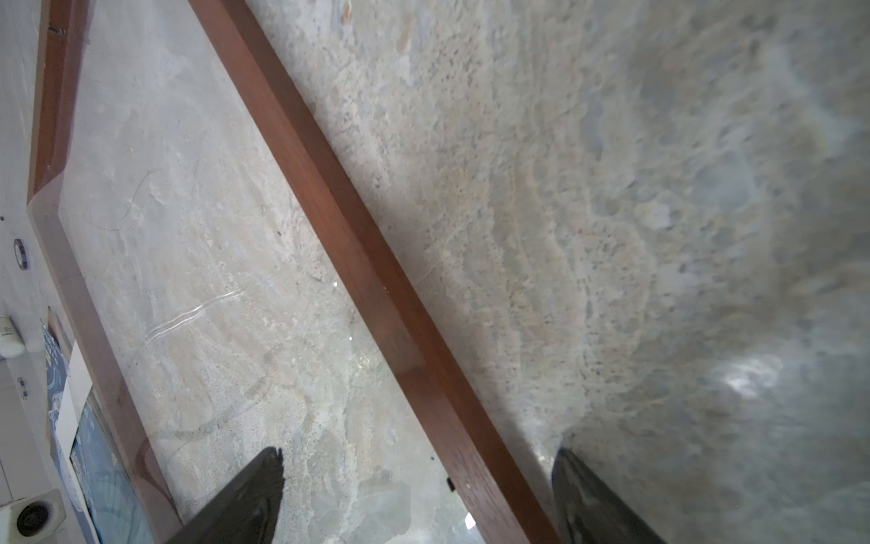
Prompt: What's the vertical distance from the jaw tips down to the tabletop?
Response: 2.3 centimetres

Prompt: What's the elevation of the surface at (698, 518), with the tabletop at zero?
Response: 0.0 centimetres

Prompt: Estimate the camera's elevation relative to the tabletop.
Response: 9.6 centimetres

